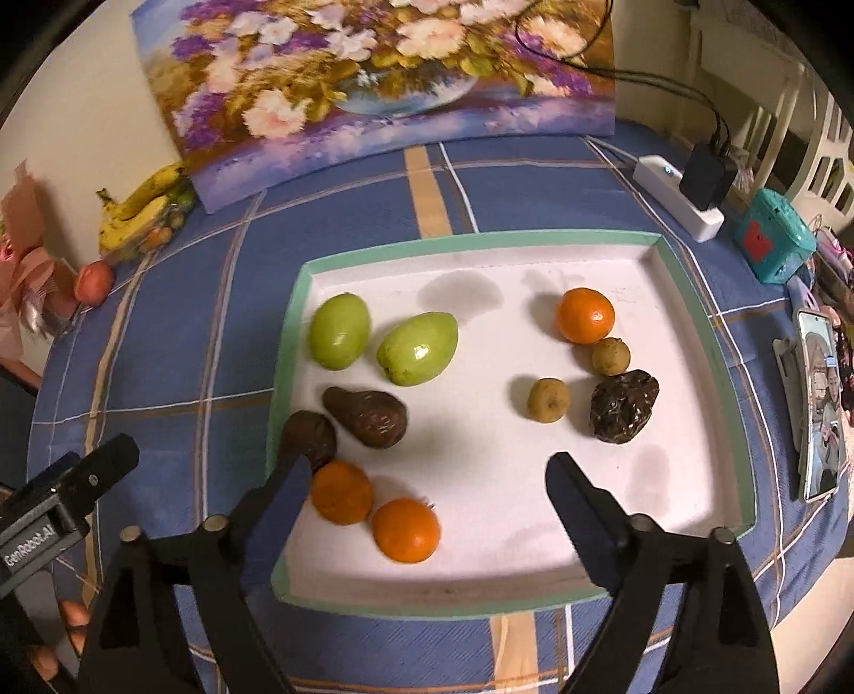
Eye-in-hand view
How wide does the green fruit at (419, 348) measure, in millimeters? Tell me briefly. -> The green fruit at (419, 348): about 51 mm.
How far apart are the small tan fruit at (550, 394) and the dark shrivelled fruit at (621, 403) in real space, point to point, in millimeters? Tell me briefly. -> Straight line: 40 mm.
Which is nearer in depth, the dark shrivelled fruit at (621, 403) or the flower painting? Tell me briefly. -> The dark shrivelled fruit is nearer the lens.
